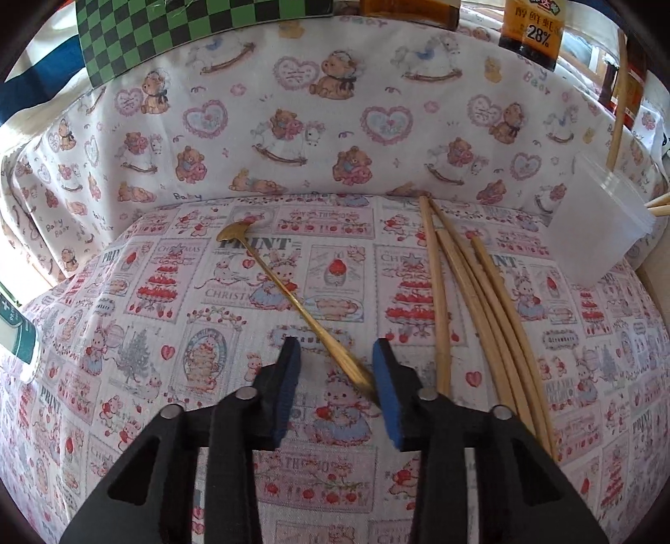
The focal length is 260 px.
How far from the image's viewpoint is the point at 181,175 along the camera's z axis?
0.18 metres

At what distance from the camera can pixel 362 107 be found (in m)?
0.15

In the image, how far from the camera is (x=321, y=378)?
12.2 centimetres

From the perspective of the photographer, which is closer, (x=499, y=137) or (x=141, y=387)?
(x=141, y=387)

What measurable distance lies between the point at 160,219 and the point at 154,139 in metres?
0.08

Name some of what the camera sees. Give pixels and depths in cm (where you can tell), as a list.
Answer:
- clear plastic cup [599, 222]
- long gold spoon [325, 337]: 13.4 cm
- patterned tablecloth [125, 335]: 13.1 cm

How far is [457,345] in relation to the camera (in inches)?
5.15

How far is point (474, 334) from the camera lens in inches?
5.28

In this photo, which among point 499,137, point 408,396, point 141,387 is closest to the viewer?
point 408,396

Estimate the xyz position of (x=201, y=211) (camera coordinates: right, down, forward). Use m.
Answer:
(-0.117, -0.060, 0.201)

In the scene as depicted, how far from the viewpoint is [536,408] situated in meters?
0.10

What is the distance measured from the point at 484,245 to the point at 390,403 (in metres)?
0.16

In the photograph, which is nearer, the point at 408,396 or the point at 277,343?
the point at 408,396

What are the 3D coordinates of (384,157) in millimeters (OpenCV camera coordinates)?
(38, -92, 176)

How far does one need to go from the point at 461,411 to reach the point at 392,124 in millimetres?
175

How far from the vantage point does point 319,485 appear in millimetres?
90

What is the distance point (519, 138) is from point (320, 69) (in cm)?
16.1

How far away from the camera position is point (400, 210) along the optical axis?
7.75 inches
